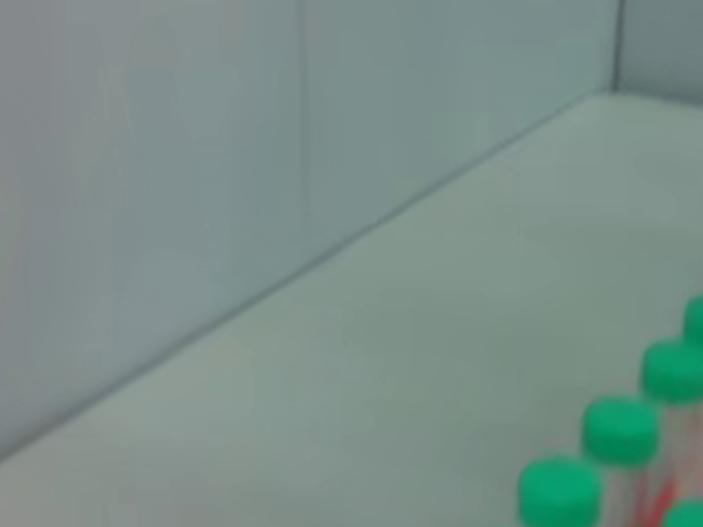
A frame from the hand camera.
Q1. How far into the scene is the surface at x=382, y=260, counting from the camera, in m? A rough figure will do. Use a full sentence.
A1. The range from the camera to the surface at x=382, y=260 is 0.73 meters.

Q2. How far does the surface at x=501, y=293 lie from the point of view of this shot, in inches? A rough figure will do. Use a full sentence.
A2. Seen from the camera, the surface at x=501, y=293 lies at a depth of 27 inches.

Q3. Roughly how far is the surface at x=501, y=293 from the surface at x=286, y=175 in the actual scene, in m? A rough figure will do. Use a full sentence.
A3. Measured point to point, the surface at x=501, y=293 and the surface at x=286, y=175 are 0.12 meters apart.

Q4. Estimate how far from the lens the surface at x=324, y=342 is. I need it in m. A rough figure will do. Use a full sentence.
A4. The z-distance from the camera to the surface at x=324, y=342 is 0.65 meters.

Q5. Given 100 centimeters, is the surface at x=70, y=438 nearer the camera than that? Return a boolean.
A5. true

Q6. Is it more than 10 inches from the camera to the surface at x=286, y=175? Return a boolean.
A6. true

